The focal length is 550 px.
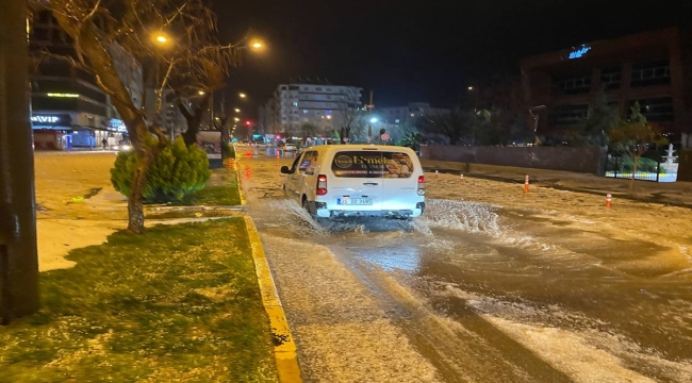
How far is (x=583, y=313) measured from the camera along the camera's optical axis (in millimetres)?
6102

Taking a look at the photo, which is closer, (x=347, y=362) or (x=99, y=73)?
(x=347, y=362)

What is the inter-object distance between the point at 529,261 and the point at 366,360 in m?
4.89

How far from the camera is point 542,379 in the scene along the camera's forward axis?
173 inches

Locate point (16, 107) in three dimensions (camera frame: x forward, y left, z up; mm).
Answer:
(4535, 2737, 694)

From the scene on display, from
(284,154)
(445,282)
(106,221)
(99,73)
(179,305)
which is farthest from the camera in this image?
(284,154)

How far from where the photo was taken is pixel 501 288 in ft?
23.0

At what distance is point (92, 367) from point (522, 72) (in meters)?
69.5

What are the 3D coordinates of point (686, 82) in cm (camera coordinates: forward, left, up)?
(5059, -3152, 1011)

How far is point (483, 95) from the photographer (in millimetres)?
75625

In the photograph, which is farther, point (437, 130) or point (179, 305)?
point (437, 130)

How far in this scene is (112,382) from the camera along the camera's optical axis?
12.5 feet

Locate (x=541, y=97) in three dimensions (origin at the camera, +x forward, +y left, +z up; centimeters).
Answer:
(6619, -2368, 1142)

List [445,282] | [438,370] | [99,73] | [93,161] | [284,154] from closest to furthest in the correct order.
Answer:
[438,370] → [445,282] → [99,73] → [93,161] → [284,154]

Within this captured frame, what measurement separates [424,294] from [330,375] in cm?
255

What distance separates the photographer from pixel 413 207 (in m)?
11.0

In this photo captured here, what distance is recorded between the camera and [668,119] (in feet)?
175

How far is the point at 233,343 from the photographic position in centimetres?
467

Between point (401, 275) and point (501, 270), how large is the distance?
5.13ft

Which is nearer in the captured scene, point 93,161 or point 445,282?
point 445,282

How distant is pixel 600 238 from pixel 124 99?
9224mm

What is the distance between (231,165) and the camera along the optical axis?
34375 mm

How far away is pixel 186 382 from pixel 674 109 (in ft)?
192
